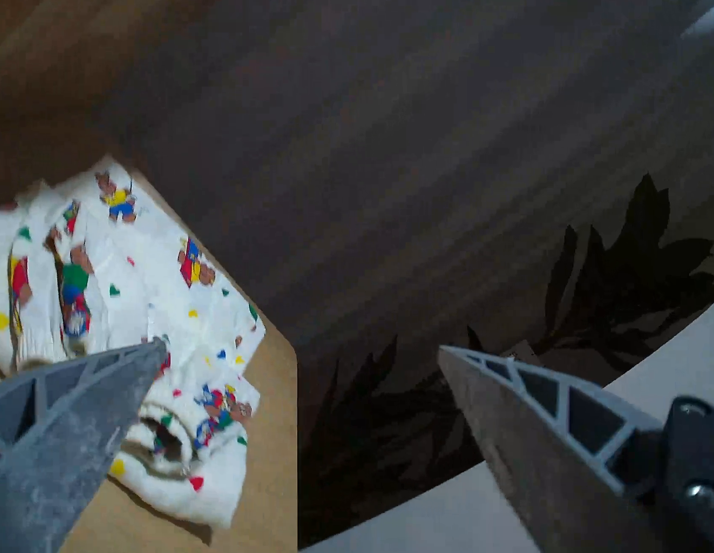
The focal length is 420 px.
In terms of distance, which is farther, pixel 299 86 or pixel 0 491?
pixel 299 86

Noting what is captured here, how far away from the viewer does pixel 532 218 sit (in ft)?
3.760

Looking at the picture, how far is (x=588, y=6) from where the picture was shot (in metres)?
0.952

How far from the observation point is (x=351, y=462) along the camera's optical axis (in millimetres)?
1076

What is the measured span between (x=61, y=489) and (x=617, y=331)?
119.4cm

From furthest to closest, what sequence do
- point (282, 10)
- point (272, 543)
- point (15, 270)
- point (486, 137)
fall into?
point (486, 137) > point (282, 10) > point (272, 543) > point (15, 270)

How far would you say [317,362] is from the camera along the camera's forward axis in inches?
47.65

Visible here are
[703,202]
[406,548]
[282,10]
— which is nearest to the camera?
[406,548]

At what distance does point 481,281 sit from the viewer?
1.194 metres

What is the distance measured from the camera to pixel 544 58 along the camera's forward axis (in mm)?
983

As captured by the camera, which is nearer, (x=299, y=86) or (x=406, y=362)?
(x=299, y=86)

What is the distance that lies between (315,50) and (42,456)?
987 millimetres

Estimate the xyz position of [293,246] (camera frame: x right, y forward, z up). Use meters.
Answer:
(-0.159, 1.052, 0.073)

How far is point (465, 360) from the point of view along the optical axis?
10.3 cm

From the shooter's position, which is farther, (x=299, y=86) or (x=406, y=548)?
(x=299, y=86)

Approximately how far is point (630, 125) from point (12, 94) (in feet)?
4.487

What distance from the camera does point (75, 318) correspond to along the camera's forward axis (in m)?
0.202

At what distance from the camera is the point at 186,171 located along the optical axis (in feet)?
3.035

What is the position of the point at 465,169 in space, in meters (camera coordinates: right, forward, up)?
(0.282, 1.053, 0.270)

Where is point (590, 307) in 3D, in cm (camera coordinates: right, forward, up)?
(56.1, 100.4, -8.0)

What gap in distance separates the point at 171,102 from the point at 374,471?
40.49 inches

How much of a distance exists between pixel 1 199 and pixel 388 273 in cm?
95.3

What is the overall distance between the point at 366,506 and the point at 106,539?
3.151ft
